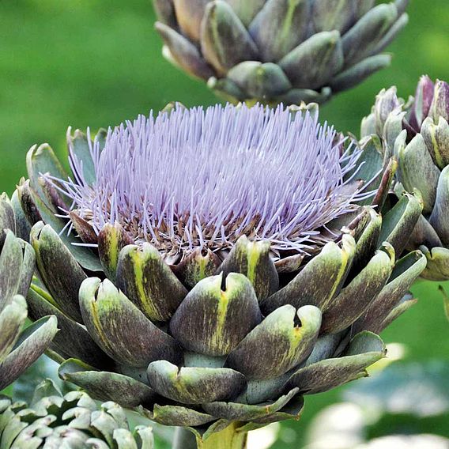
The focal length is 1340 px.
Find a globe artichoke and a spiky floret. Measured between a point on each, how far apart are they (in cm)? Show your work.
Globe artichoke: at (214, 263), depth ≈ 41.7 cm
Spiky floret: at (216, 179), depth ≈ 44.0 cm
Offset in the image plane ≈ 2.7 cm
Depth offset = 44.0 - 41.7 = 2.3 cm
Straight-line distance = sqrt(offset in the image plane^2 + depth offset^2) = sqrt(2.7^2 + 2.3^2) = 3.5 cm
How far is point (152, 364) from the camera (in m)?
0.41
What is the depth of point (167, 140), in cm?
46.3
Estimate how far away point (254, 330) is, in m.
0.41
